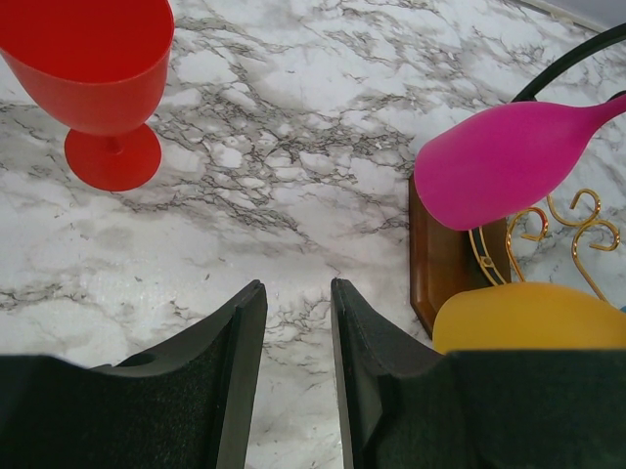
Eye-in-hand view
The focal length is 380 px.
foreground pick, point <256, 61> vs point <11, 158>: point <11, 158>
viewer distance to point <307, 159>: 15.8 inches
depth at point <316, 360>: 13.9 inches
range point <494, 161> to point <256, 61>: 11.0 inches
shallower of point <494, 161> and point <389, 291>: point <494, 161>
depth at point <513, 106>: 9.9 inches
